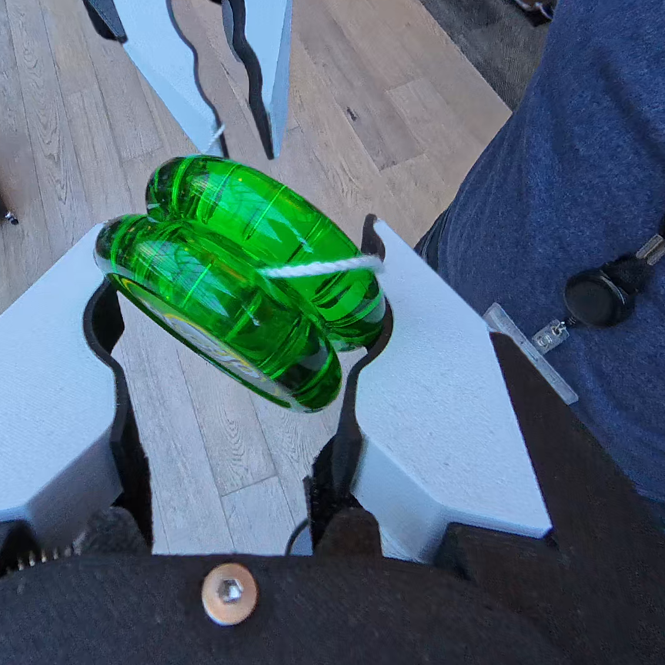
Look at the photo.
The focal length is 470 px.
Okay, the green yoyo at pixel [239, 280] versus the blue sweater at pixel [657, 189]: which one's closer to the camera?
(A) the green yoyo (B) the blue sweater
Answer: A
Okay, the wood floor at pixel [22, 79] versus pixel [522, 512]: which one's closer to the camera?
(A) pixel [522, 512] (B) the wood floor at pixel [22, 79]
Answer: A
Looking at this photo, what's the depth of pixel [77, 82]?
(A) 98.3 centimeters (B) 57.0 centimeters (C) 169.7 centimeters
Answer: C
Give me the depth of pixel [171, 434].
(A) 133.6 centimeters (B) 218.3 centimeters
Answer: A
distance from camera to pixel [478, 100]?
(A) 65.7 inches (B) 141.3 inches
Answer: A
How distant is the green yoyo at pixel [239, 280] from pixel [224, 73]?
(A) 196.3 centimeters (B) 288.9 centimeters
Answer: A
